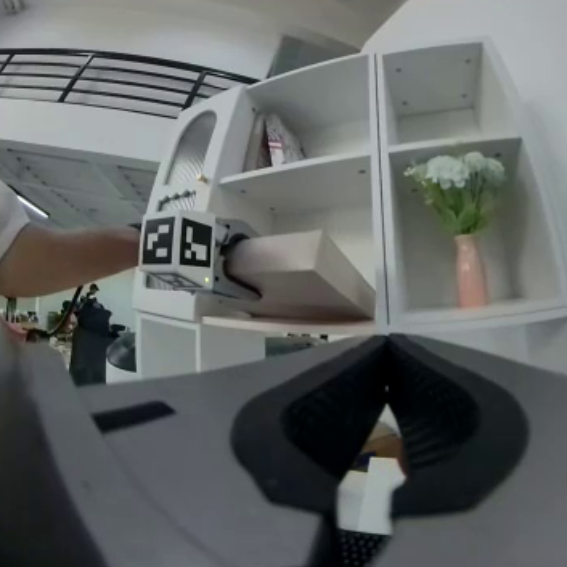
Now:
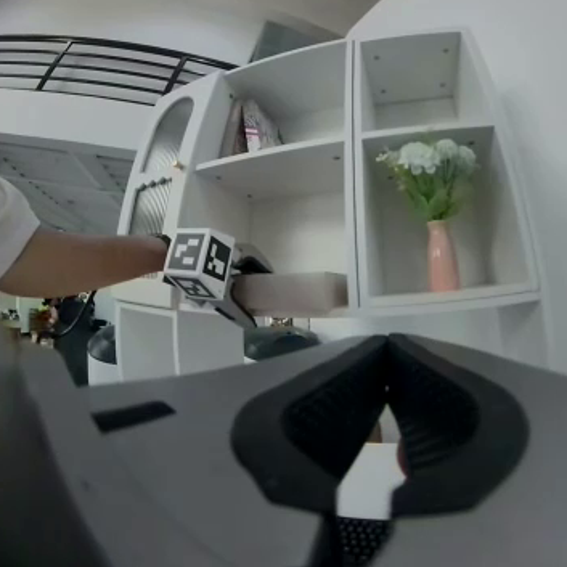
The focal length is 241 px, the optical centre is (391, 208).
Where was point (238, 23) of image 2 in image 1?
[256, 37]
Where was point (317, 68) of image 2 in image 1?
[339, 81]
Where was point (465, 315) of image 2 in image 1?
[490, 330]
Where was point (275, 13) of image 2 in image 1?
[292, 27]
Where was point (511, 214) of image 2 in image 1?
[541, 227]
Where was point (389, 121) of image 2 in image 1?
[412, 133]
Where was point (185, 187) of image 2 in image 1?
[209, 200]
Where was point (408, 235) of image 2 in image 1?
[435, 249]
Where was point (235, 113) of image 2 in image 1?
[258, 126]
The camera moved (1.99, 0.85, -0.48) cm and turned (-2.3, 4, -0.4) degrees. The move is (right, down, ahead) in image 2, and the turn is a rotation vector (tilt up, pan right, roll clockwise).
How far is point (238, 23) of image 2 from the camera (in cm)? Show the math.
Same point in image 1: (256, 37)
Lens distortion: too large to triangulate
Depth ≈ 255.7 cm
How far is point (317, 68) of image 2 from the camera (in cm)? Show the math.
Same point in image 1: (339, 81)
Lens distortion: too large to triangulate
Depth ≈ 61.3 cm
